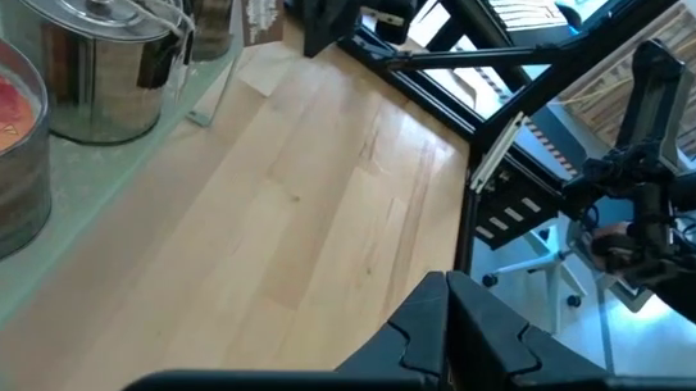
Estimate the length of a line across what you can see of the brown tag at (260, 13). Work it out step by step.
True size ≈ 3.1 cm
Endpoints: (241, 14), (283, 12)
Size in the image = √((283 − 241)² + (14 − 12)²) = 42 px
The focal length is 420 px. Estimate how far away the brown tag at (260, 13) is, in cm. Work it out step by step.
Depth = focal length × true size / size in the image = 420 × 3.1 / 42 = 31.0 cm
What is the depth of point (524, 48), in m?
0.630
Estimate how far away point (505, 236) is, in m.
0.925
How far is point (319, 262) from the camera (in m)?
0.473
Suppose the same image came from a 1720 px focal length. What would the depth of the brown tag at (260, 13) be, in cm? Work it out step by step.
Depth = focal length × true size / size in the image = 1720 × 3.1 / 42 = 127.0 cm
